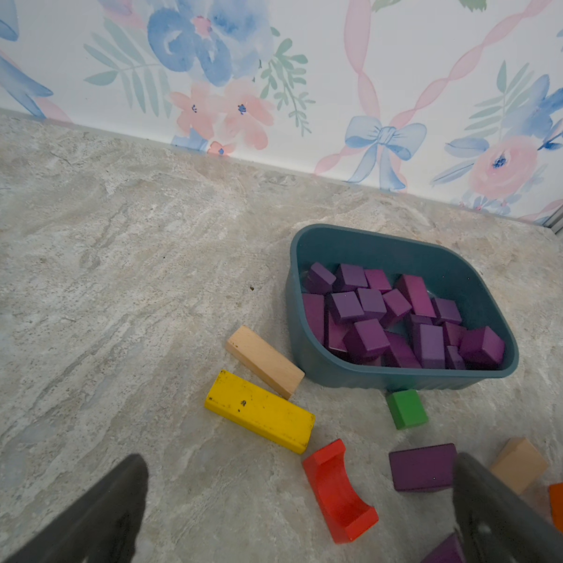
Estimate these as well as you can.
Seen from the camera, is the motion right or left when the hand shifts sideways from where the red arch block at (x=349, y=514) is to where the yellow bar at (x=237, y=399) is? left
If I drag the yellow bar straight away from the green block at (x=408, y=415), which way does it move in the image, left or right? left
Which way should the purple brick at (x=421, y=467) be pushed to move it toward the nearest side edge of the photo, left or right? right
If y increases upward from the bottom of the image, is the y of the red arch block at (x=349, y=514) minus the y of the yellow bar positive or negative? negative
Tapping the purple brick at (x=421, y=467) on its left edge sends it which way, toward the centre or away from the centre of the image? away from the centre
If you rotated this photo by 180 degrees, would the yellow bar be the lower of the two, compared with the red arch block at (x=349, y=514)? yes
